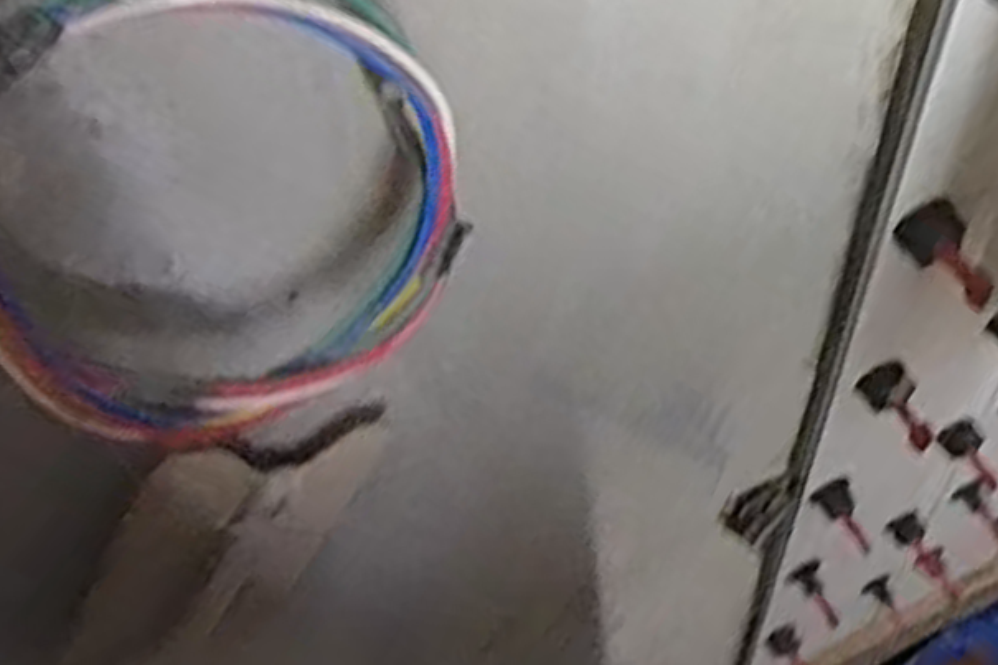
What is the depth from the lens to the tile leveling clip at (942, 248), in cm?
53.2
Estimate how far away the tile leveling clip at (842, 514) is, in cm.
77.9
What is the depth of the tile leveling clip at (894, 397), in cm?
65.3
